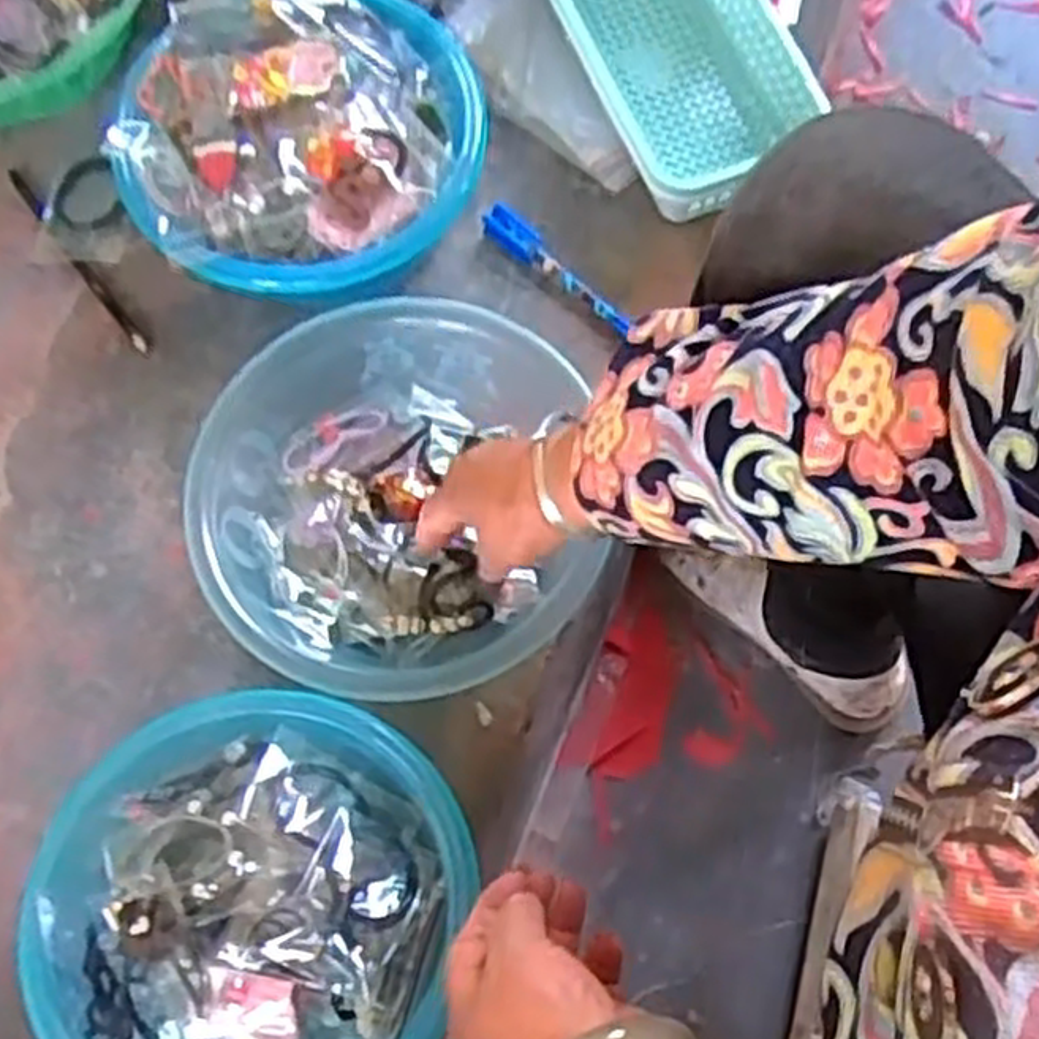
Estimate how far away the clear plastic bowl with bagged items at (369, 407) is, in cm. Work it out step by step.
Endpoints: (186, 547), (612, 547)
Physical span ≈ 25.2 cm
Apparent span = 612 - 186 = 426 px
Focal length ≈ 1110 px
Distance = focal length × physical span / apparent span = 1110 × 25.2 / 426 = 65.7 cm
